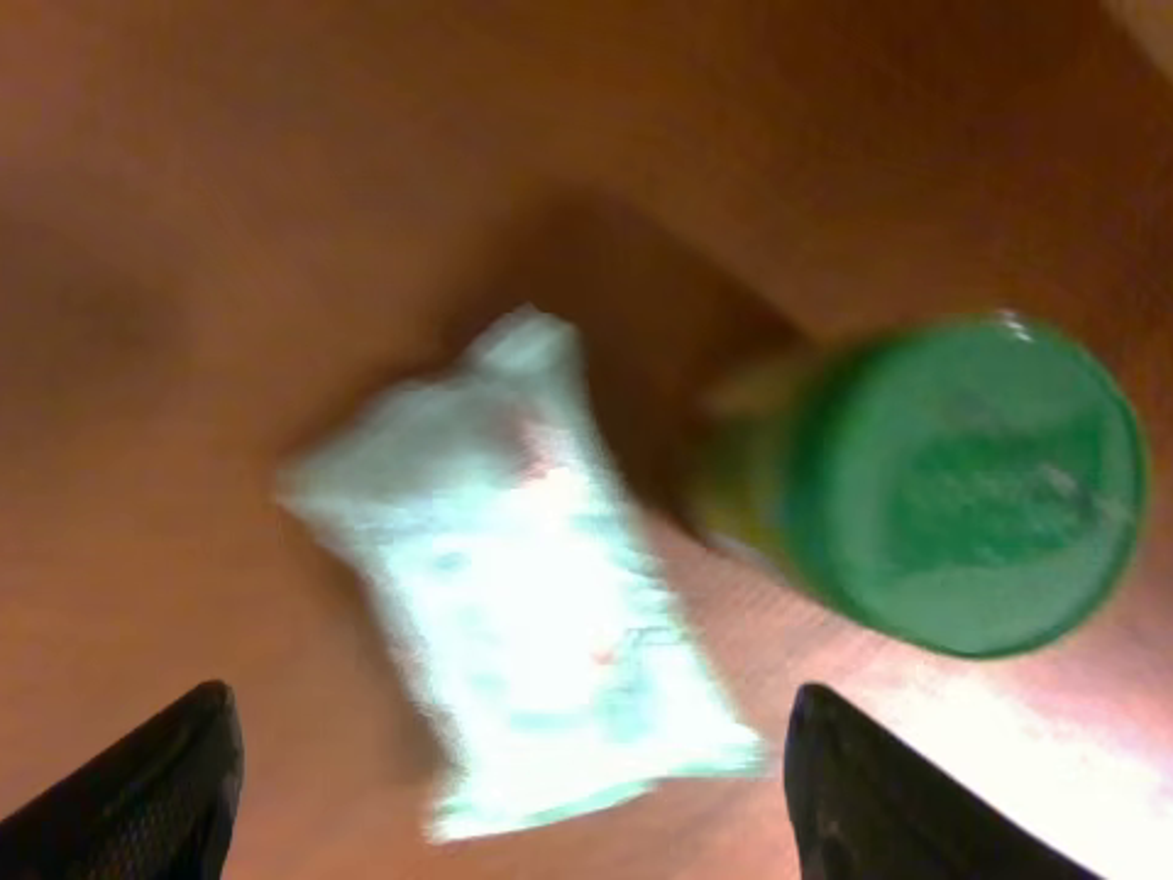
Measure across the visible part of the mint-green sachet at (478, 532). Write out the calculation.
True size ≈ 11.8 cm
Endpoints: (411, 384), (603, 805)
Size in the image = √((603 − 411)² + (805 − 384)²) = 463 px
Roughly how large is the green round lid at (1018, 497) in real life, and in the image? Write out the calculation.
True size ≈ 6.7 cm
Endpoints: (803, 426), (1135, 536)
Size in the image = √((1135 − 803)² + (536 − 426)²) = 350 px
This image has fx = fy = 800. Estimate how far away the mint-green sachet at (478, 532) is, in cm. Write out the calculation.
Depth = focal length × true size / size in the image = 800 × 11.8 / 463 = 20.4 cm
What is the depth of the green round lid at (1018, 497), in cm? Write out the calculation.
Depth = focal length × true size / size in the image = 800 × 6.7 / 350 = 15.3 cm
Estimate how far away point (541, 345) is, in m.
0.207
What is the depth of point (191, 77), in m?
0.205
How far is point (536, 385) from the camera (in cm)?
20.2
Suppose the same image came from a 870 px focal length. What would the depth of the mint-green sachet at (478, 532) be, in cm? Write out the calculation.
Depth = focal length × true size / size in the image = 870 × 11.8 / 463 = 22.2 cm
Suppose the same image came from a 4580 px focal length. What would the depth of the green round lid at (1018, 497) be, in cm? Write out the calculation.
Depth = focal length × true size / size in the image = 4580 × 6.7 / 350 = 87.7 cm
